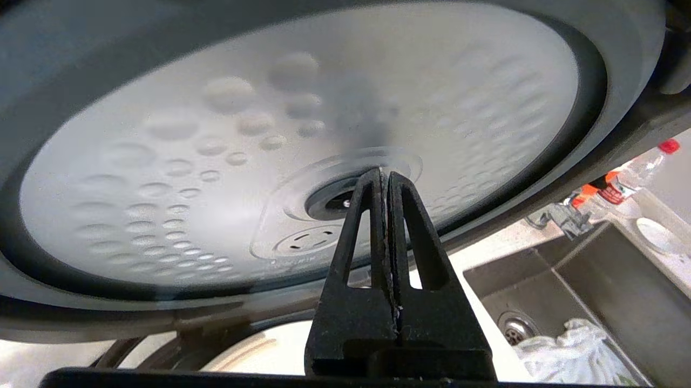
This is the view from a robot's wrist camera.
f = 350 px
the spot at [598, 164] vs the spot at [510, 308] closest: The spot at [598, 164].
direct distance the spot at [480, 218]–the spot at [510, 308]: 76.1cm.
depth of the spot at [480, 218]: 24.3cm.
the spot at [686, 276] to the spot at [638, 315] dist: 15.7cm.
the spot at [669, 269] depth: 72.8cm.
